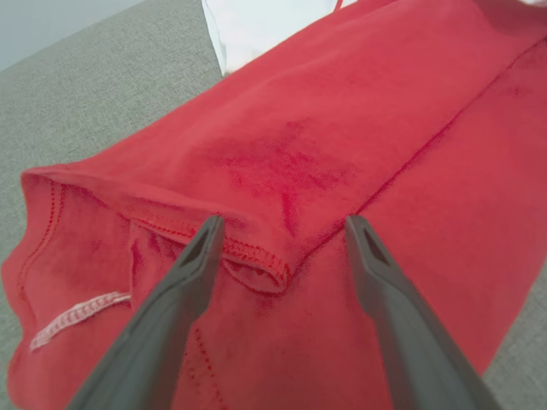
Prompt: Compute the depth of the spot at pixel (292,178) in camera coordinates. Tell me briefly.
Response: Along the camera's viewing axis, the spot at pixel (292,178) is 0.122 meters out.

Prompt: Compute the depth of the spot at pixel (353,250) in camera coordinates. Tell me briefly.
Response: Along the camera's viewing axis, the spot at pixel (353,250) is 0.095 meters out.

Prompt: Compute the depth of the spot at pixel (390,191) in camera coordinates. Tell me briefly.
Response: Along the camera's viewing axis, the spot at pixel (390,191) is 0.121 meters out.

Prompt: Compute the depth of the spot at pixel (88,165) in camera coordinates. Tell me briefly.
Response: Along the camera's viewing axis, the spot at pixel (88,165) is 0.145 meters out.

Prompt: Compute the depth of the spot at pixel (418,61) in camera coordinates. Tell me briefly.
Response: Along the camera's viewing axis, the spot at pixel (418,61) is 0.144 meters out.

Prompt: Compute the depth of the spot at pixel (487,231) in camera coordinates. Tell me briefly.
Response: Along the camera's viewing axis, the spot at pixel (487,231) is 0.113 meters out.

